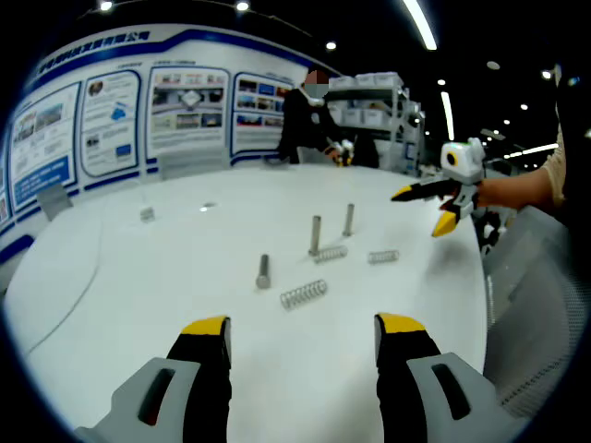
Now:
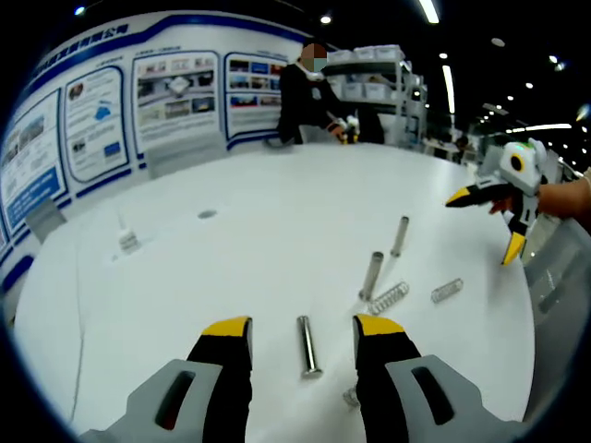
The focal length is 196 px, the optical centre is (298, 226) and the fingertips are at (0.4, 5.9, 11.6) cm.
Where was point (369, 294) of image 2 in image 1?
[316, 251]
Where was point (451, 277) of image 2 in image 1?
[389, 248]
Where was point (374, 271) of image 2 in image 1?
[316, 230]
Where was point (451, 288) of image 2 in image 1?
[388, 256]
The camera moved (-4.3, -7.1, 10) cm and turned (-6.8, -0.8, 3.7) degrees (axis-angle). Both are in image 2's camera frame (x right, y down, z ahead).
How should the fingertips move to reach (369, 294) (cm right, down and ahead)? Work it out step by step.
Match in image 1: (316, 251)
Lens distortion: too large to triangulate
Depth by eye ≈ 18.5 cm
Right of the camera ≈ 7.4 cm
Down from the camera ≈ 7.1 cm
Offset = (right, down, depth) − fingertips = (7.4, 7.1, 18.5) − (0.4, 5.9, 11.6) = (7.0, 1.2, 6.9) cm
Would closing now pinch that exact spot? no
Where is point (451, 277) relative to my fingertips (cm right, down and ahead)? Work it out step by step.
Match in image 1: (389, 248)
Lens distortion: too large to triangulate
Depth by eye ≈ 19.9 cm
Right of the camera ≈ 20.6 cm
Down from the camera ≈ 6.9 cm
Offset = (right, down, depth) − fingertips = (20.6, 6.9, 19.9) − (0.4, 5.9, 11.6) = (20.2, 1.0, 8.3) cm
Would closing now pinch that exact spot? no
